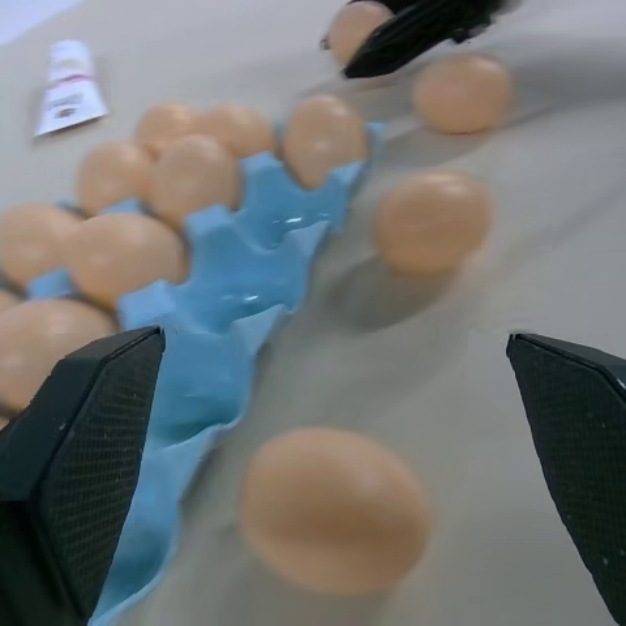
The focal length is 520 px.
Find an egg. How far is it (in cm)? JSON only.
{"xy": [334, 511], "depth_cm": 11.4}
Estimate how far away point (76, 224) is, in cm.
21.5
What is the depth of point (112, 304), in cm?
18.1
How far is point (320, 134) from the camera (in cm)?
23.1
